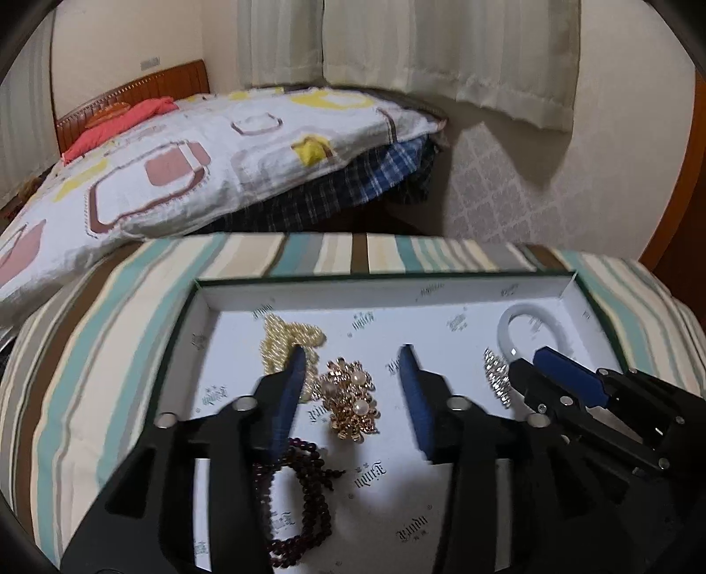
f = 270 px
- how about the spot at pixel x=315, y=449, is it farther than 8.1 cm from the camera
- yep
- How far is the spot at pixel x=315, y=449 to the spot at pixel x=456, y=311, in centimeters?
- approx. 14.4 cm
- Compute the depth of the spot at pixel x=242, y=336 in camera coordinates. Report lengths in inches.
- approx. 7.3 in
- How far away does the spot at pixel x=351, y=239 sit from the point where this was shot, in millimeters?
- approx. 306 mm
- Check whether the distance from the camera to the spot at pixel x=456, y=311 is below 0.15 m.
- nope
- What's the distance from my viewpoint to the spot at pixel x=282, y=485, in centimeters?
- approx. 11.7 cm
